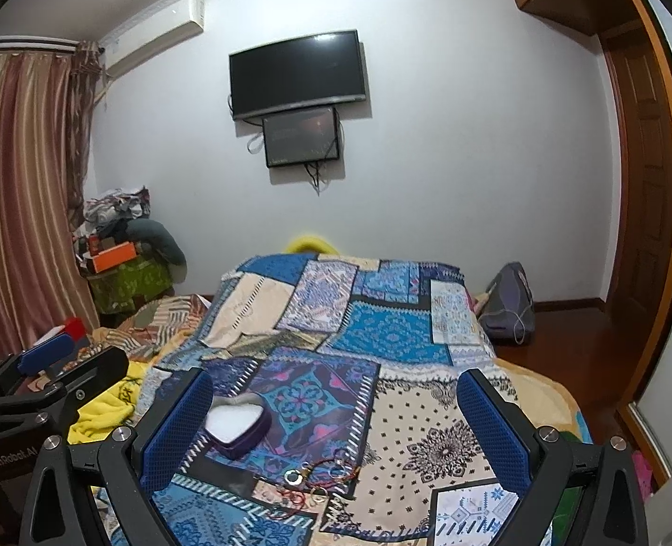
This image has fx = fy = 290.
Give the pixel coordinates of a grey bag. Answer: (506, 308)
